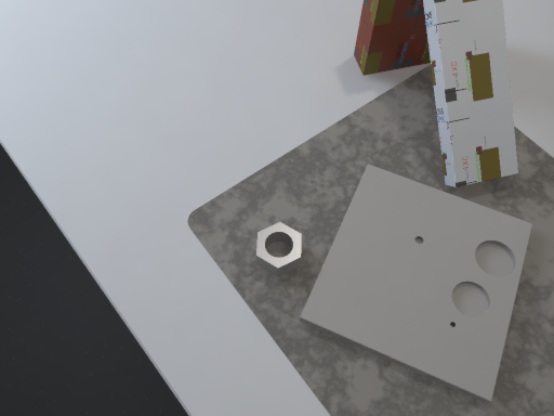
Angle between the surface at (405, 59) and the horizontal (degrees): 90
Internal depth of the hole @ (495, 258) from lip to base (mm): 6
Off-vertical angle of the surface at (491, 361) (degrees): 90
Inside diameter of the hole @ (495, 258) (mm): 35
